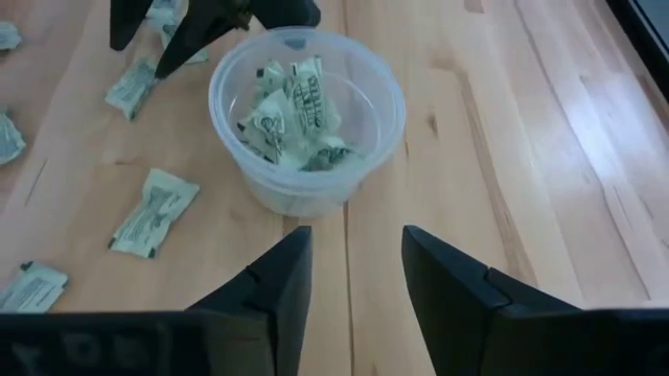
For this image, is the spot at <35, 325> less than 1.5 centimetres away from the camera?
(A) No
(B) Yes
A
Distance of the spot at <19, 168> from the lens?
(A) 11.3 centimetres
(B) 22.8 centimetres
B
The spot at <313, 309> is how far from the camera?
(A) 36.6 centimetres
(B) 21.6 centimetres
B
Tell me the distance between the camera and the spot at <522, 60>.
(A) 17.2 centimetres
(B) 4.0 centimetres
(C) 35.8 centimetres
(D) 8.3 centimetres
C
